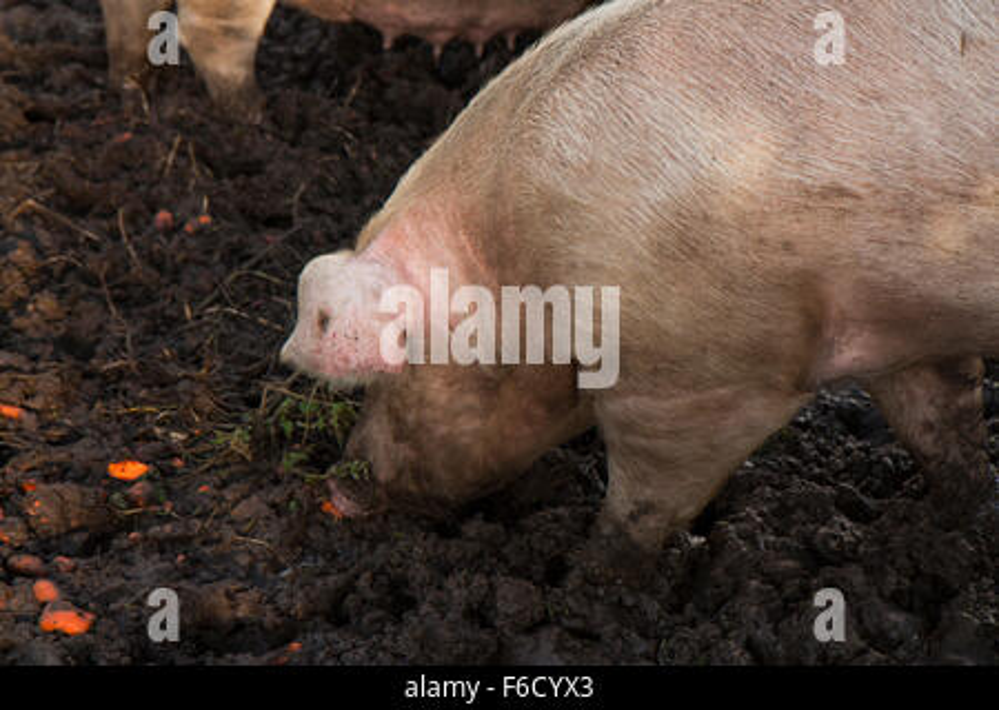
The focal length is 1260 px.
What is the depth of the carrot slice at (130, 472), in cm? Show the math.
Endpoints: (107, 470), (149, 470)
True span ≈ 12.9 cm
Span in the image = 149 − 107 = 42 px
Depth = focal length × true span / span in the image = 1260 × 12.9 / 42 = 387.0 cm
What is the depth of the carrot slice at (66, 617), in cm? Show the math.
Endpoints: (40, 615), (93, 623)
True span ≈ 14.1 cm
Span in the image = √((93 − 40)² + (623 − 615)²) = 54 px
Depth = focal length × true span / span in the image = 1260 × 14.1 / 54 = 329.0 cm
